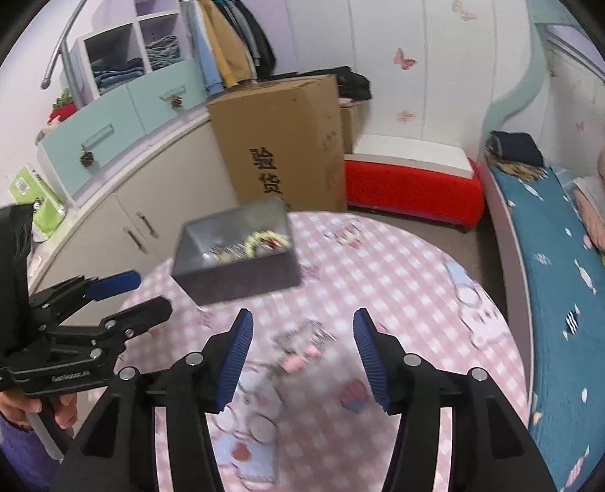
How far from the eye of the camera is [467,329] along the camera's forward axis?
0.20 m

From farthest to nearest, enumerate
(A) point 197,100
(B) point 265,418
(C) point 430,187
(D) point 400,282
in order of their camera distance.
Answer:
(C) point 430,187 > (A) point 197,100 > (D) point 400,282 > (B) point 265,418

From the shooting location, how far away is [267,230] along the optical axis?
1.091 feet

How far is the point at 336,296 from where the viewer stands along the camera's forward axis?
0.867 feet

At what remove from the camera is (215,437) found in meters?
0.17

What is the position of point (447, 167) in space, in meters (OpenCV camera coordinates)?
(0.717, -0.395, 0.981)

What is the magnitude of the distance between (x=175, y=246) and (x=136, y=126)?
0.50m

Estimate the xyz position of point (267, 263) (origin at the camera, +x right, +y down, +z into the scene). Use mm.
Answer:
(-36, 18, 244)

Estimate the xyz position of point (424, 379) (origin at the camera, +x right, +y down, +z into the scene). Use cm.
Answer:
(4.0, 4.4, 6.2)

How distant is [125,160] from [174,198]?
25.6 cm

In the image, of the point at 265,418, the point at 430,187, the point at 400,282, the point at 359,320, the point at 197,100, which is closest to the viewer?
the point at 359,320

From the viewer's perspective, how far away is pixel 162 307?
0.14 metres

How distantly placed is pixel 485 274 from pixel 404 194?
23.99 inches

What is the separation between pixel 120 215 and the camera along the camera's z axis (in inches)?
23.65

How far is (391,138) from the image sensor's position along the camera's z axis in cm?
124.8

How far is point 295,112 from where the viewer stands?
0.69m

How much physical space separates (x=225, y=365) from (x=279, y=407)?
159mm

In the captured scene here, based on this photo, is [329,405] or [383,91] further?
[383,91]

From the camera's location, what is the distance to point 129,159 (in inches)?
26.28

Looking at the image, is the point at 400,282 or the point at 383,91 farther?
the point at 383,91

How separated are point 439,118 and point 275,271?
1.38m

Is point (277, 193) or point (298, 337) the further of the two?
point (277, 193)

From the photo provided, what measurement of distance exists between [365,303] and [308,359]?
0.09m
